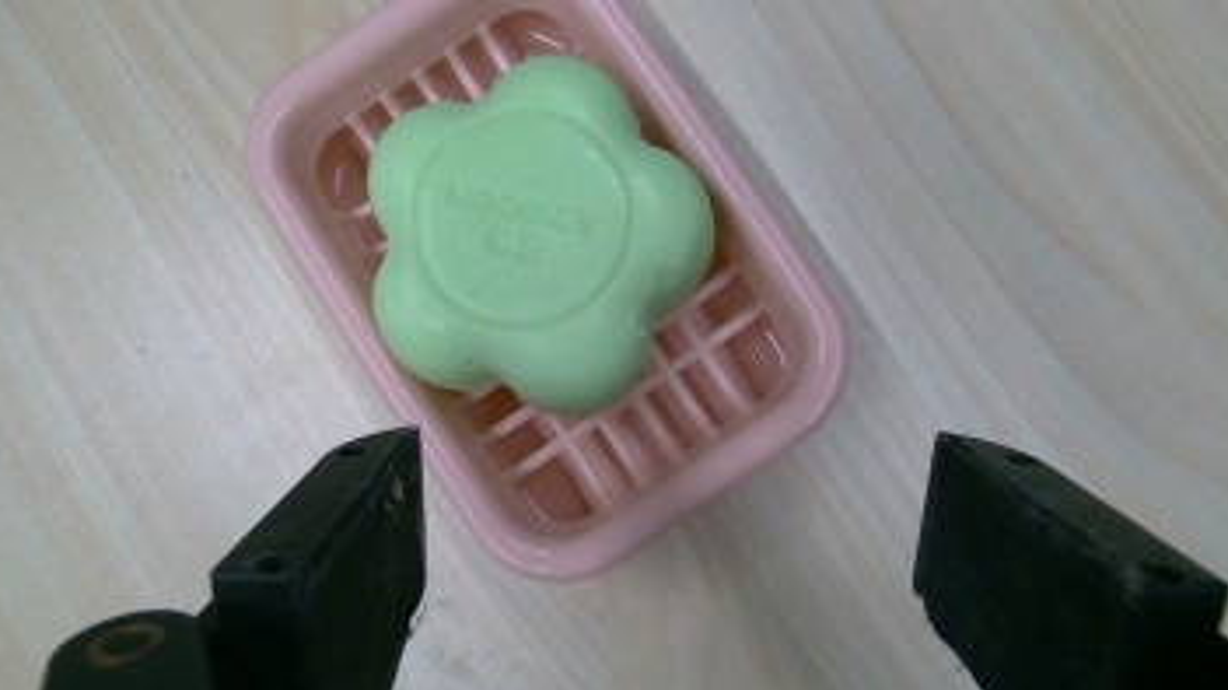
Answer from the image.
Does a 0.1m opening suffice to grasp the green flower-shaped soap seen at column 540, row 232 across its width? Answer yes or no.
Yes
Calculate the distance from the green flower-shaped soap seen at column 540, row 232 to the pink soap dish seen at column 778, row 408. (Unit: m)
0.056m
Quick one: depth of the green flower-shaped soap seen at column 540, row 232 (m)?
0.131m
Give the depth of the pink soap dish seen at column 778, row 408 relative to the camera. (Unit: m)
0.148m
